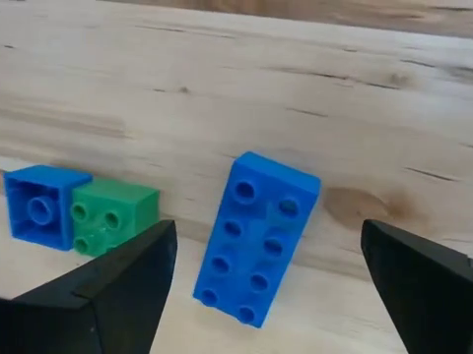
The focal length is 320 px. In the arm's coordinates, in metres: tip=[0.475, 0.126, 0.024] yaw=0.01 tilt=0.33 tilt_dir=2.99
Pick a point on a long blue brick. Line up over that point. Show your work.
Long blue brick: pixel (257, 239)
Going straight down, the gripper lands at: (278, 224)
Error right in the picture ≈ -0.008 m
Error up in the picture ≈ -0.008 m
Picture right, in the arm's axes = (cos(yaw), sin(yaw)) = (cos(0.01), sin(0.01)) = (1.000, 0.010)
Picture up, in the arm's axes = (-sin(yaw), cos(yaw)) = (-0.010, 1.000)
Move = error right * picture right + error up * picture up = -0.008 * (1.000, 0.010) + (-0.008) * (-0.010, 1.000) = (-0.008, -0.008) m
Goal = tip + move = (0.475, 0.126) + (-0.008, -0.008) = (0.467, 0.118) m
Distance to move = sqrt((-0.008)^2 + (-0.008)^2) = 0.011 m
Lined up already (within 0.02 m)? 0.011 < 0.02, so yes
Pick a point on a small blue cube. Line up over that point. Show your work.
Small blue cube: pixel (38, 201)
Going straight down, the gripper lands at: (278, 224)
Error right in the picture ≈ -0.108 m
Error up in the picture ≈ -0.003 m
Picture right, in the arm's axes = (cos(yaw), sin(yaw)) = (cos(0.01), sin(0.01)) = (1.000, 0.010)
Picture up, in the arm's axes = (-sin(yaw), cos(yaw)) = (-0.010, 1.000)
Move = error right * picture right + error up * picture up = -0.108 * (1.000, 0.010) + (-0.003) * (-0.010, 1.000) = (-0.108, -0.004) m
Goal = tip + move = (0.475, 0.126) + (-0.108, -0.004) = (0.367, 0.122) m
Distance to move = sqrt((-0.108)^2 + (-0.004)^2) = 0.108 m
Lined up already (within 0.02 m)? 0.108 >= 0.02, so no
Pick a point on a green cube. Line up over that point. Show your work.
Green cube: pixel (114, 216)
Going straight down, the gripper lands at: (278, 224)
Error right in the picture ≈ -0.072 m
Error up in the picture ≈ -0.007 m (measured in the arm's xy plane; from this camera angle, the point appears above the landing spot)
Picture right, in the arm's axes = (cos(yaw), sin(yaw)) = (cos(0.01), sin(0.01)) = (1.000, 0.010)
Picture up, in the arm's axes = (-sin(yaw), cos(yaw)) = (-0.010, 1.000)
Move = error right * picture right + error up * picture up = -0.072 * (1.000, 0.010) + (-0.007) * (-0.010, 1.000) = (-0.072, -0.008) m
Goal = tip + move = (0.475, 0.126) + (-0.072, -0.008) = (0.403, 0.118) m
Distance to move = sqrt((-0.072)^2 + (-0.008)^2) = 0.072 m
Lined up already (within 0.02 m)? 0.072 >= 0.02, so no
